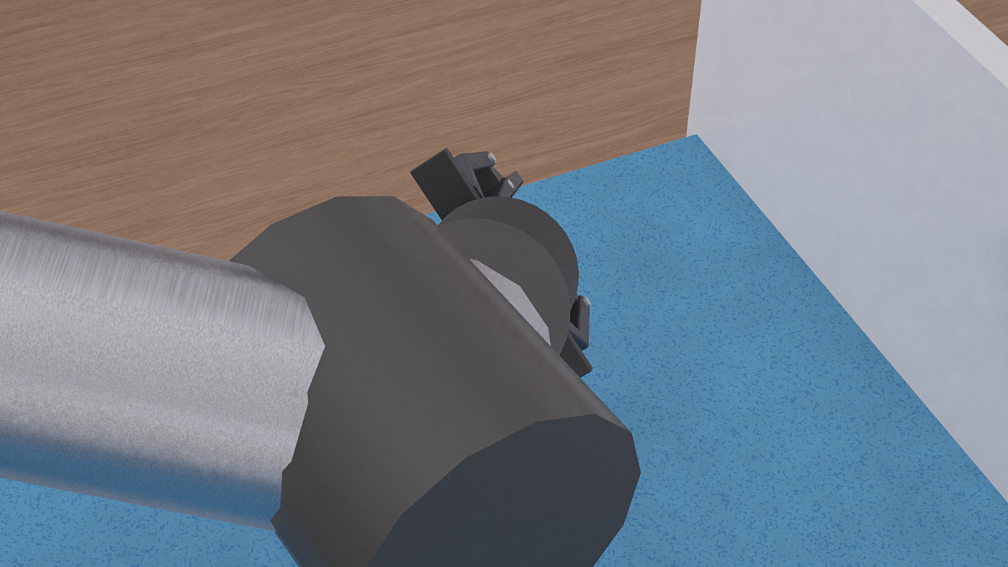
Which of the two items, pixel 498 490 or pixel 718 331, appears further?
pixel 718 331

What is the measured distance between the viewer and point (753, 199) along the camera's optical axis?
105.0cm

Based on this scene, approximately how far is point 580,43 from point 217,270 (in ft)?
6.633

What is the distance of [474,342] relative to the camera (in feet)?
1.587

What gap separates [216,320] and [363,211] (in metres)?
0.067

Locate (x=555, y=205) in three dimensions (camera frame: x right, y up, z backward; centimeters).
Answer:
(3.2, 4.9, -104.6)

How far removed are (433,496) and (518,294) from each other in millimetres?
132

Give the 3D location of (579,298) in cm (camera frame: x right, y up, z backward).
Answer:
(3.5, -0.7, -77.5)

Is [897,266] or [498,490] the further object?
[897,266]

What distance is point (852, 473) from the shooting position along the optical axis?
0.895m

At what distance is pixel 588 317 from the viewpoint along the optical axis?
765 millimetres

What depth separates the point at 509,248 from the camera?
62.0cm

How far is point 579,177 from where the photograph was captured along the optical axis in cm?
106.5

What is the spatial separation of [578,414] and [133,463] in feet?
0.424

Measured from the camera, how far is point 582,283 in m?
0.996

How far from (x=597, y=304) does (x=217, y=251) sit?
49.07 inches

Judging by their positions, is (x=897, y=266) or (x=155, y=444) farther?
(x=897, y=266)

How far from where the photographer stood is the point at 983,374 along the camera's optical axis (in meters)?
0.868

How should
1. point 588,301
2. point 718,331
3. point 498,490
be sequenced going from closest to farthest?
point 498,490 < point 588,301 < point 718,331

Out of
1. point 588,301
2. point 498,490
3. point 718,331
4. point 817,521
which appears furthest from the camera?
point 718,331

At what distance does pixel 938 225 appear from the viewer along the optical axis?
86.6 cm

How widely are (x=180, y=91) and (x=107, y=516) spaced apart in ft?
5.221

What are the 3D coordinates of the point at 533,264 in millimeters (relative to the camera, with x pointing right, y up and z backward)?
(11, 7, -623)
